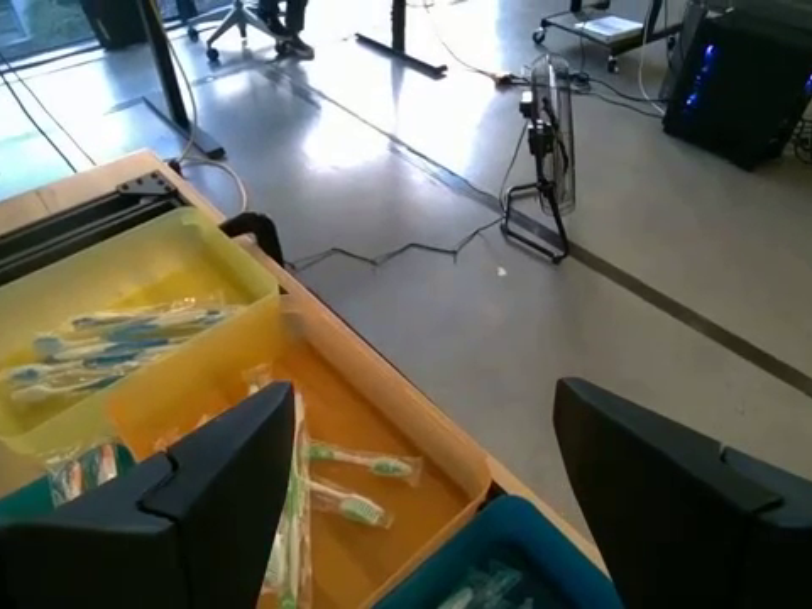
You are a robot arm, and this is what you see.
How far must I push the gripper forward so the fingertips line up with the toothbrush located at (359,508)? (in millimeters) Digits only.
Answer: 236
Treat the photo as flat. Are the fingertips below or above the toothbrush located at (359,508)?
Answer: above
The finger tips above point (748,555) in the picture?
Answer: yes
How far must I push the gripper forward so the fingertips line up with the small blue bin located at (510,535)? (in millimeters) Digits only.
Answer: 198
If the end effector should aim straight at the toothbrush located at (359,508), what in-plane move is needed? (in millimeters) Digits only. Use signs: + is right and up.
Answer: -29, -234
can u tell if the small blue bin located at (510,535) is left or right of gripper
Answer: right
